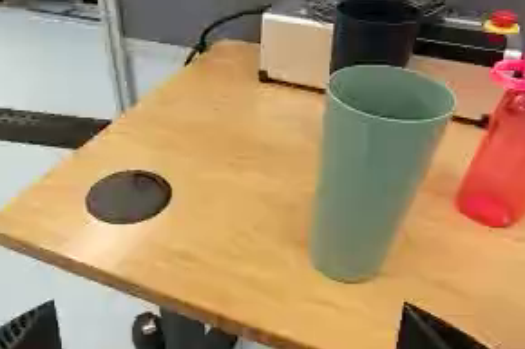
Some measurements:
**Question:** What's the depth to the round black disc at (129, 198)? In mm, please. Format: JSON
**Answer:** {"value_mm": 474}

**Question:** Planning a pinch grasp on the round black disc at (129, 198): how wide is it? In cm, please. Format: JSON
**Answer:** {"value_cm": 9.4}

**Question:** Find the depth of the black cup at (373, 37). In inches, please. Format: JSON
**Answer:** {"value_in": 16.8}

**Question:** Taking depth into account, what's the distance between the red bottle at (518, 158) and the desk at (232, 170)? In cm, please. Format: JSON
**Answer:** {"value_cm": 28.9}

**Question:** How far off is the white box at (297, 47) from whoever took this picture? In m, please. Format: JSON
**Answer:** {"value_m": 0.646}

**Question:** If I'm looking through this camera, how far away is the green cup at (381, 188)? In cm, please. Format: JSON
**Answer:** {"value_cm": 30.8}

